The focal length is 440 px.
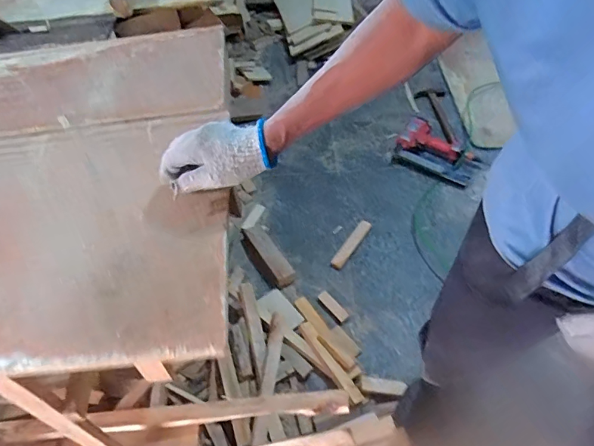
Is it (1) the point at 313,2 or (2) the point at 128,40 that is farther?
(1) the point at 313,2

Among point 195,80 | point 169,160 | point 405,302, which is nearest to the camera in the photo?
point 169,160

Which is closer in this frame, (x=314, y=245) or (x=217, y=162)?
(x=217, y=162)

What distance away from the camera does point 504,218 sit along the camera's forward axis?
0.545 meters

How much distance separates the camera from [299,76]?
196.1 centimetres

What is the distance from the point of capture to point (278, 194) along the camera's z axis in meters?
1.605

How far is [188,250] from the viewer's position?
0.549m

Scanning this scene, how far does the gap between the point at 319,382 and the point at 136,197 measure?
2.609ft

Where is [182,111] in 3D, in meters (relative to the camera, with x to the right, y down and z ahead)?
(-0.189, -0.183, 0.722)

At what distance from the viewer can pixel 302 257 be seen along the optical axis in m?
1.487

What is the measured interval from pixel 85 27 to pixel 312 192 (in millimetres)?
909

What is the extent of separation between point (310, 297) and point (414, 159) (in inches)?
27.23

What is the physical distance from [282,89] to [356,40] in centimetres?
153.6

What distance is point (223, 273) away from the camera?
0.526 m

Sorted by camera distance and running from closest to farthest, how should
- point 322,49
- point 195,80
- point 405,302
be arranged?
point 195,80 → point 405,302 → point 322,49

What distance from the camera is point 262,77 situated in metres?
2.004

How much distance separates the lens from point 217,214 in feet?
1.903

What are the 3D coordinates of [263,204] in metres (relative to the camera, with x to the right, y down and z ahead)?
(-0.122, -0.066, 1.589)

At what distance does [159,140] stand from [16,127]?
27.5cm

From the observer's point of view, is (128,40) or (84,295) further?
(128,40)

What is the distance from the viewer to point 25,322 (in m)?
0.500

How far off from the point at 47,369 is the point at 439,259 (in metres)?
1.253

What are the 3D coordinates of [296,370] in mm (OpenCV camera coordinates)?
(-1, 408, 1215)
